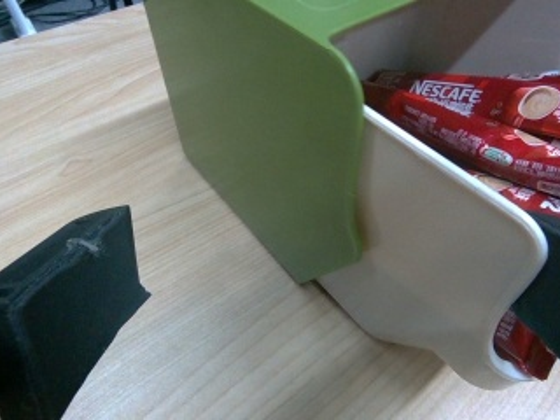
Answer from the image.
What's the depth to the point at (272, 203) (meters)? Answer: 0.166 meters
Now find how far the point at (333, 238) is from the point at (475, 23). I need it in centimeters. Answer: 12.7 centimeters
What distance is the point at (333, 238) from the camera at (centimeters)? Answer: 13.4 centimeters
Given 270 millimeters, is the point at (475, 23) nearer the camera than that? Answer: yes
